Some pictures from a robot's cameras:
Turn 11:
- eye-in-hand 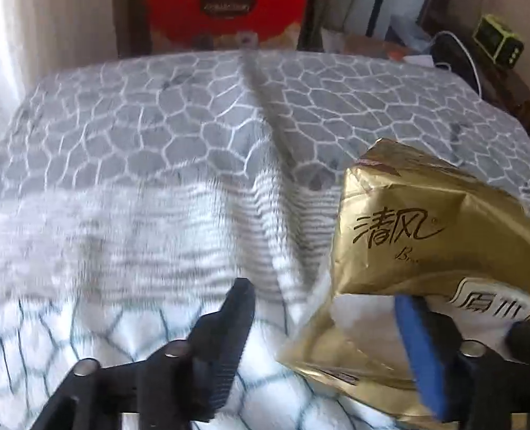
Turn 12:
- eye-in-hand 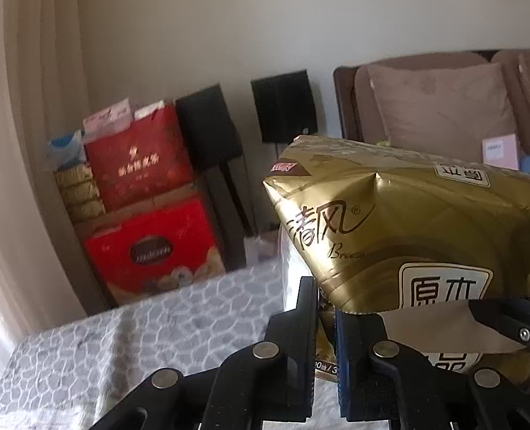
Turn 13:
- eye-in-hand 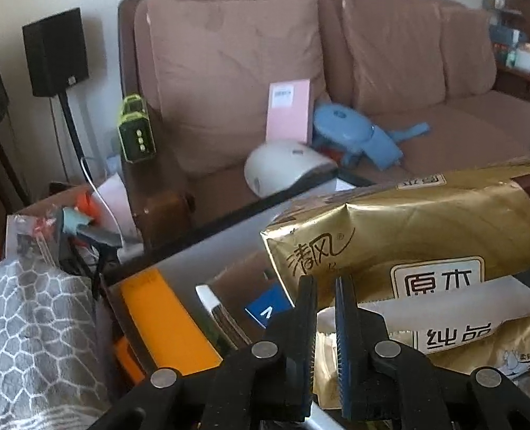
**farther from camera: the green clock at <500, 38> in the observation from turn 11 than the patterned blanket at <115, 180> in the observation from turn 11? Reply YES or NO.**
YES

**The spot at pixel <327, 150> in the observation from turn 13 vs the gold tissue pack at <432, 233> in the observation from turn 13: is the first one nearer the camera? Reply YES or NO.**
NO

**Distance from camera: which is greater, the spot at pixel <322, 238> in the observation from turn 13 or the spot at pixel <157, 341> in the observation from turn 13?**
The spot at pixel <157, 341> in the observation from turn 13

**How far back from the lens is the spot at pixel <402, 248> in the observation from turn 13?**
~10.2 centimeters

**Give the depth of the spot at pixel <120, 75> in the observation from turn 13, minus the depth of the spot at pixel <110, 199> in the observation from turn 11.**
73.5 centimeters

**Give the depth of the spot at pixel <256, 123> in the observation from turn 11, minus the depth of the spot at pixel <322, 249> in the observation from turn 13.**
14.8 centimeters

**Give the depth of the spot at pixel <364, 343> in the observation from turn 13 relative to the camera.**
~7.8 centimeters

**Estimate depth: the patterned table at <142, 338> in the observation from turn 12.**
~38.9 centimeters

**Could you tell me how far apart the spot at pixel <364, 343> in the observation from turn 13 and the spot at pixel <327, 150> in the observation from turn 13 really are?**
~82.9 centimeters

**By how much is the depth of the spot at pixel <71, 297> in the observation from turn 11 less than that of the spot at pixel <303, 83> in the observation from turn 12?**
80.4 centimeters

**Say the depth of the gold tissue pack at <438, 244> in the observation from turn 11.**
~9.5 centimeters

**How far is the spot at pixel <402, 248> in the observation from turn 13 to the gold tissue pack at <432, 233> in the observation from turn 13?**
~1.1 centimeters

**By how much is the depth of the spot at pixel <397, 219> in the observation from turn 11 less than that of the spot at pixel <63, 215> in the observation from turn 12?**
66.7 centimeters

